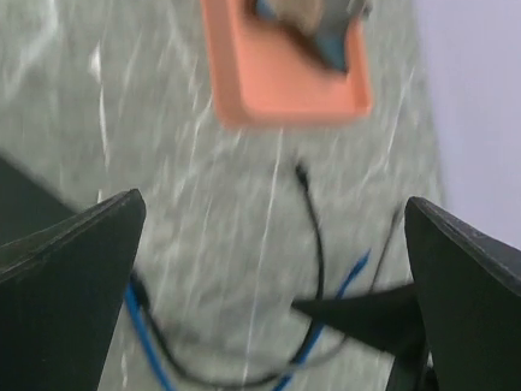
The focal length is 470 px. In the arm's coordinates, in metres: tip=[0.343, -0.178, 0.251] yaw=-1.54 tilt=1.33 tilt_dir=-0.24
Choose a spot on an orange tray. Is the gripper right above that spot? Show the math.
Orange tray: at (265, 82)
Where the gripper would land: (5, 253)
Offset right in the image ~ 0.209 m
Offset up in the image ~ 0.196 m
Image right, in the arm's axes = (cos(yaw), sin(yaw)) = (cos(-1.54), sin(-1.54)) = (0.031, -1.000)
Image up, in the arm's axes = (-sin(yaw), cos(yaw)) = (1.000, 0.031)
Move = offset right * image right + offset up * image up = 0.209 * (0.031, -1.000) + 0.196 * (1.000, 0.031) = (0.202, -0.203) m
Goal = tip + move = (0.343, -0.178) + (0.202, -0.203) = (0.545, -0.381) m
Length of the move = sqrt(0.202**2 + (-0.203)**2) = 0.286 m
Lined up (within 0.02 m)? 0.286 >= 0.02, so no
